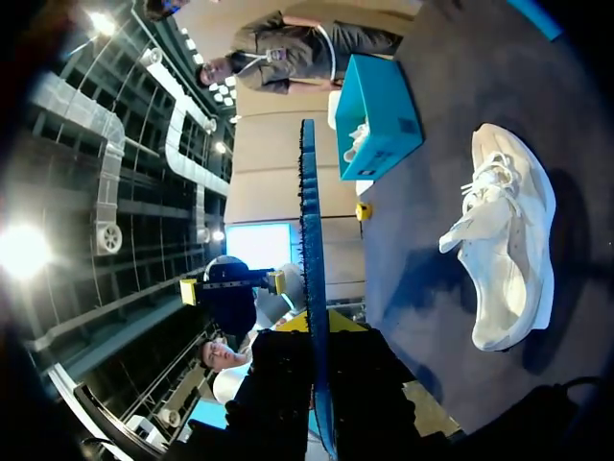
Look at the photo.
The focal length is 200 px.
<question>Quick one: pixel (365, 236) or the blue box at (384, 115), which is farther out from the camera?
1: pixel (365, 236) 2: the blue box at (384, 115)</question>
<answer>1</answer>
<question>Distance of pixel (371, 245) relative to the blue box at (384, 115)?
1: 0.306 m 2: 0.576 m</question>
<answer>2</answer>
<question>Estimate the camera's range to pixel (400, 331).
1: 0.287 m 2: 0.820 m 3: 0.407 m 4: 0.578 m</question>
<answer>4</answer>
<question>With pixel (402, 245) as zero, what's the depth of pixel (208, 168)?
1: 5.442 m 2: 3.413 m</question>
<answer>1</answer>
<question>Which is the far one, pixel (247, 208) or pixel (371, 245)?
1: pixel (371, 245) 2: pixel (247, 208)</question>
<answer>2</answer>
